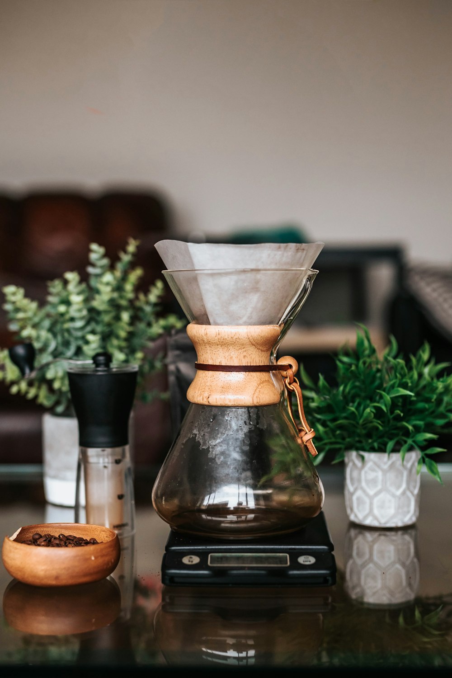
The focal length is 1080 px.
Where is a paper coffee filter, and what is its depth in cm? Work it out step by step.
Location: (236, 255)
Endpoints: (159, 253), (319, 253)
Apparent size = 319 - 159 = 160 px
Actual size ≈ 12.0 cm
Depth = focal length * actual size / apparent size = 1080 * 12.0 / 160 = 81.0 cm
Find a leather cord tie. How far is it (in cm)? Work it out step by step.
Location: (289, 392)
Endpoints: (196, 362), (316, 450)
Apparent size = sqrt((316 - 196)^2 + (450 - 362)^2) = 149 px
Actual size ≈ 11.6 cm
Depth = focal length * actual size / apparent size = 1080 * 11.6 / 149 = 84.1 cm
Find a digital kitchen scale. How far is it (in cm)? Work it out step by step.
Location: (252, 560)
Endpoints: (162, 564), (333, 556)
Apparent size = sqrt((333 - 162)^2 + (564 - 556)^2) = 171 px
Actual size ≈ 12.5 cm
Depth = focal length * actual size / apparent size = 1080 * 12.5 / 171 = 78.9 cm
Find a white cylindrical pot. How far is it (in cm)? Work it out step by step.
Location: (60, 459)
Endpoints: (59, 416), (62, 506)
Apparent size = sqrt((62 - 59)^2 + (506 - 416)^2) = 90 px
Actual size ≈ 9.0 cm
Depth = focal length * actual size / apparent size = 1080 * 9.0 / 90 = 108.0 cm
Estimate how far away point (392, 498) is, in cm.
95.2
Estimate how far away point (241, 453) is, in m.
0.800
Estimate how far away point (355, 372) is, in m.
0.997
